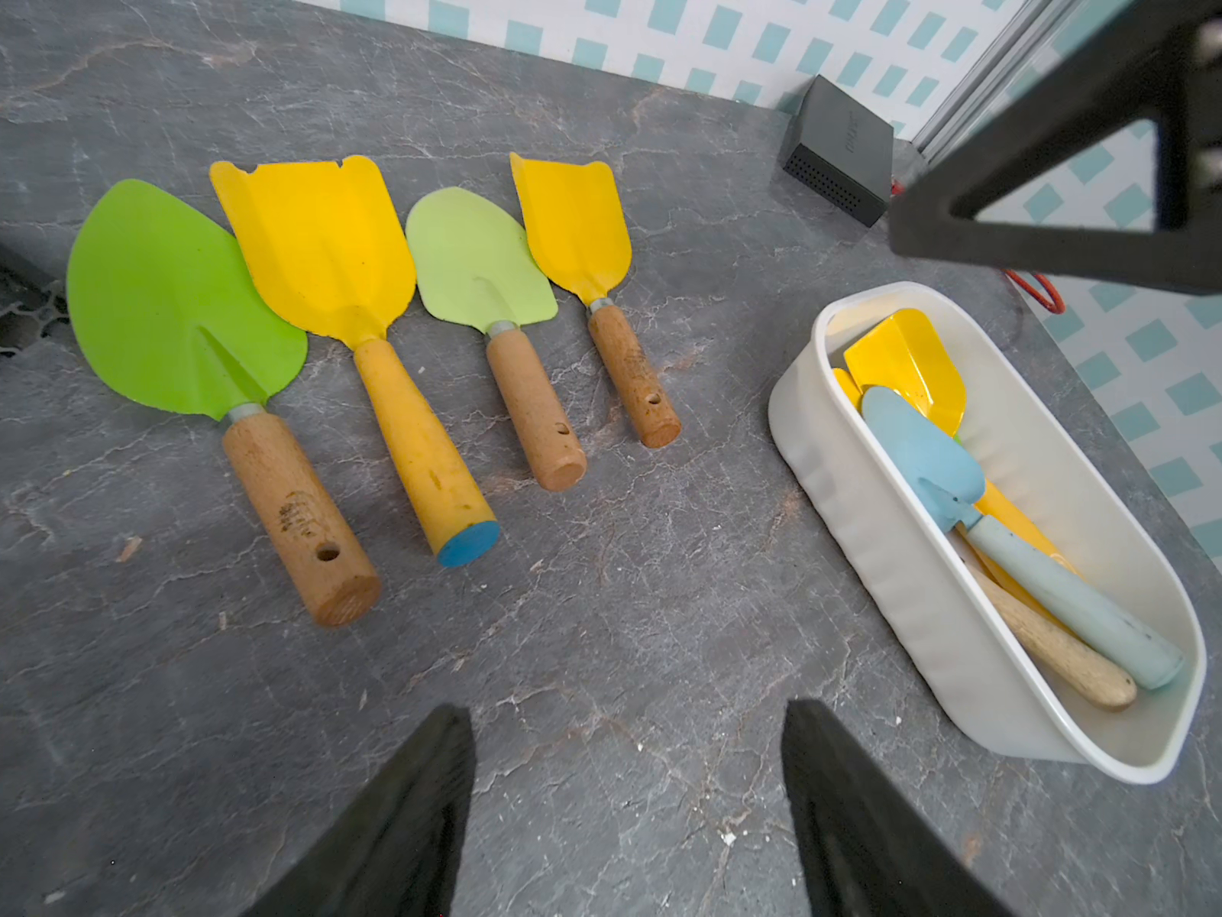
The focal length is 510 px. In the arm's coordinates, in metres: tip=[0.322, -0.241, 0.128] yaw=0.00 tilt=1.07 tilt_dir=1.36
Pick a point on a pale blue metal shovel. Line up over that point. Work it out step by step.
Pale blue metal shovel: at (920, 461)
Where the gripper would land: (508, 761)
Offset right in the picture: about 0.239 m
Offset up in the picture: about 0.157 m
Picture right, in the arm's axes = (cos(yaw), sin(yaw)) = (cos(0.00), sin(0.00)) = (1.000, 0.000)
Picture up, in the arm's axes = (-sin(yaw), cos(yaw)) = (0.000, 1.000)
Move = offset right * picture right + offset up * picture up = 0.239 * (1.000, 0.000) + 0.157 * (0.000, 1.000) = (0.239, 0.157) m
Target = tip + move = (0.322, -0.241) + (0.239, 0.157) = (0.561, -0.084) m
Distance to move = sqrt(0.239^2 + 0.157^2) = 0.286 m
Lined up already (within 0.02 m)? 0.286 >= 0.02, so no
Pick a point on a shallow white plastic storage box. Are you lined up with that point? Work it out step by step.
Shallow white plastic storage box: at (872, 524)
Where the gripper would land: (508, 761)
Offset right in the picture: about 0.166 m
Offset up in the picture: about 0.099 m
Picture right, in the arm's axes = (cos(yaw), sin(yaw)) = (cos(0.00), sin(0.00)) = (1.000, 0.000)
Picture up, in the arm's axes = (-sin(yaw), cos(yaw)) = (0.000, 1.000)
Move = offset right * picture right + offset up * picture up = 0.166 * (1.000, 0.000) + 0.099 * (0.000, 1.000) = (0.166, 0.099) m
Target = tip + move = (0.322, -0.241) + (0.166, 0.099) = (0.488, -0.142) m
Distance to move = sqrt(0.166^2 + 0.099^2) = 0.193 m
Lined up (within 0.02 m)? 0.193 >= 0.02, so no
